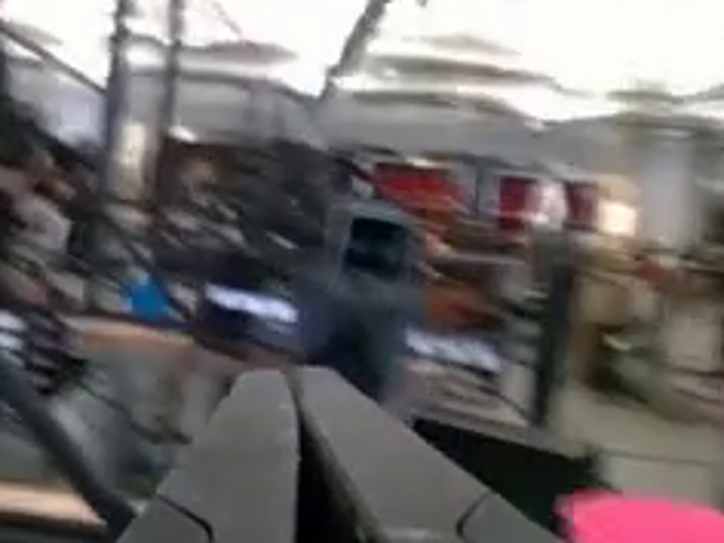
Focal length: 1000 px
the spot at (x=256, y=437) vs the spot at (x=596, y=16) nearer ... The spot at (x=256, y=437).
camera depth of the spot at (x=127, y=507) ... 75.9 centimeters.
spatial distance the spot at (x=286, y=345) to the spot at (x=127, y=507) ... 25.1 centimeters.
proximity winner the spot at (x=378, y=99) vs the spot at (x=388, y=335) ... The spot at (x=388, y=335).
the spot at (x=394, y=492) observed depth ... 7.8 centimeters.
